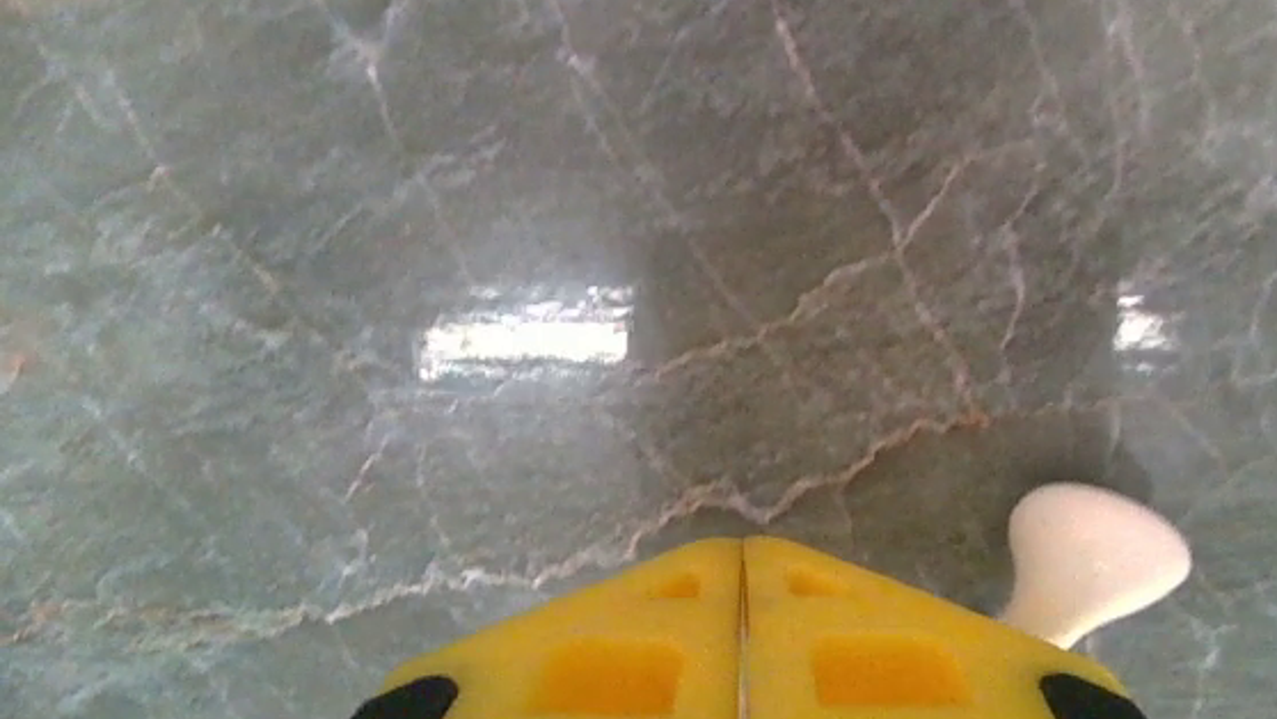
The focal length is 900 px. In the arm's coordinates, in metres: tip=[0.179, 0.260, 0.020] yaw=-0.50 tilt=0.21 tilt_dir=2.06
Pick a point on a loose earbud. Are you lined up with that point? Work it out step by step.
Loose earbud: at (1095, 557)
Where the gripper would land: (754, 540)
Gap right in the image ≈ 0.034 m
Gap up in the image ≈ 0.007 m
Image right, in the arm's axes = (cos(yaw), sin(yaw)) = (cos(-0.50), sin(-0.50)) = (0.878, -0.479)
Image up, in the arm's axes = (-sin(yaw), cos(yaw)) = (0.479, 0.878)
Move = gap right × image right + gap up × image up = 0.034 × (0.878, -0.479) + 0.007 × (0.479, 0.878) = (0.033, -0.010) m
Target = tip + move = (0.179, 0.260) + (0.033, -0.010) = (0.212, 0.250) m
Length of the move = √(0.033² + (-0.010)²) = 0.034 m
Lined up (within 0.02 m)? 0.034 ≥ 0.02, so no
